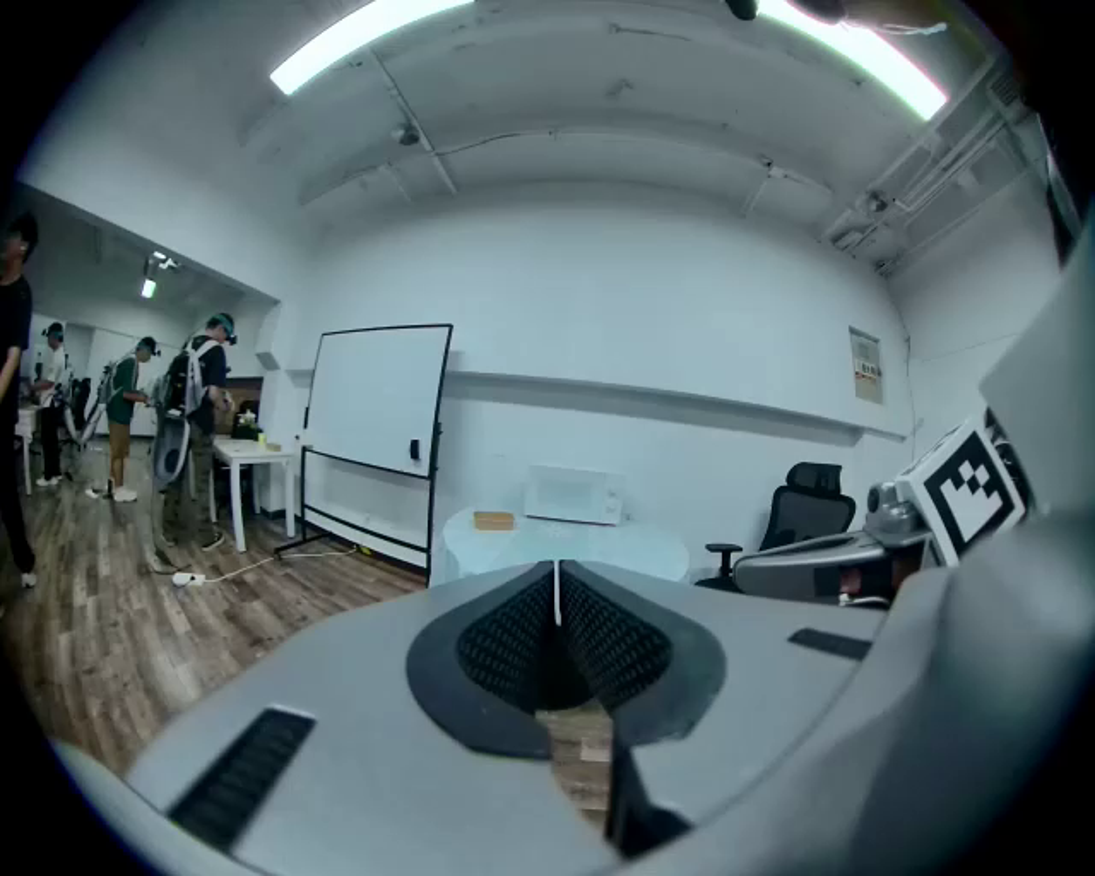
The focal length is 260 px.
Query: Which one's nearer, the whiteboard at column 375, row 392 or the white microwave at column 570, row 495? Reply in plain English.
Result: The white microwave is closest.
